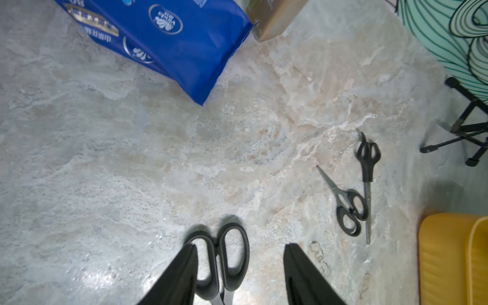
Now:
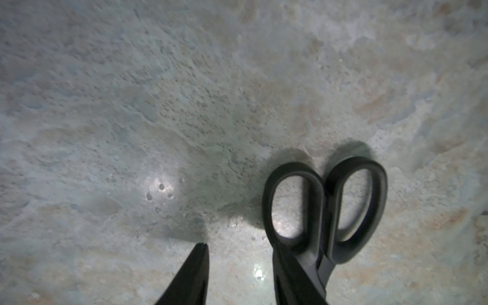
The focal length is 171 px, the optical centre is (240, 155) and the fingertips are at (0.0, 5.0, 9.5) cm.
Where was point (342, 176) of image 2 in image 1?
[223, 234]
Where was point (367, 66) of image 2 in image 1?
[226, 181]
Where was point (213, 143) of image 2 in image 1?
[151, 227]
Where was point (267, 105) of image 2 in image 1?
[180, 204]
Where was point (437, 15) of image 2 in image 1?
[250, 159]
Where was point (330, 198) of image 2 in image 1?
[217, 250]
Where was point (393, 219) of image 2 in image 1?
[263, 255]
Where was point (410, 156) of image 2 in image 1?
[260, 217]
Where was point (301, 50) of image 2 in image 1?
[193, 179]
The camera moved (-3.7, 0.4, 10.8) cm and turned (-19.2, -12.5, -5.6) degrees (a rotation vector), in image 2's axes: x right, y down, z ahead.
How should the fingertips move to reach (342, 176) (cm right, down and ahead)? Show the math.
Match in image 1: (223, 234)
Lens distortion: small
Without the rotation = (223, 234) rotated by (19.2, 12.5, 5.6) degrees = (256, 172)
Shift in x = 256 − 342 = -86 px
Pixels from centre = 256 − 240 = 16 px
Depth = (focal length × move right − pixels from centre × move ahead) ÷ shift = (171 × (-3.7) − 16 × 10.8) ÷ (-86) = (-632.7 − 172.8) ÷ (-86) = -805.5 ÷ (-86) = 9.4 cm
Right of the camera = (x − centre x) × depth ÷ focal length = (342 − 240) × 9.4 ÷ 171 = 5.6 cm
Down from the camera = (y − centre y) × depth ÷ focal length = (176 − 155) × 9.4 ÷ 171 = 1.2 cm
From the fingertips = (right, down, depth) − fingertips = (5.6, 1.2, 9.4) − (0.0, 5.0, 9.5) = (5.6, -3.8, -0.1) cm
Between the fingers? no
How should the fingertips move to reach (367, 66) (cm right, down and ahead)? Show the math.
Match in image 1: (226, 181)
Lens distortion: small
Without the rotation = (226, 181) rotated by (19.2, 12.5, 5.6) degrees = (264, 123)
Shift in x = 264 − 367 = -103 px
Pixels from centre = 264 − 240 = 24 px
Depth = (focal length × move right − pixels from centre × move ahead) ÷ shift = (171 × (-3.7) − 24 × 10.8) ÷ (-103) = (-632.7 − 259.2) ÷ (-103) = -891.9 ÷ (-103) = 8.7 cm
Right of the camera ≈ 6.4 cm
Down from the camera ≈ -4.2 cm
From the fingertips = (right, down, depth) − fingertips = (6.4, -4.2, 8.7) − (0.0, 5.0, 9.5) = (6.4, -9.2, -0.8) cm
Between the fingers? no
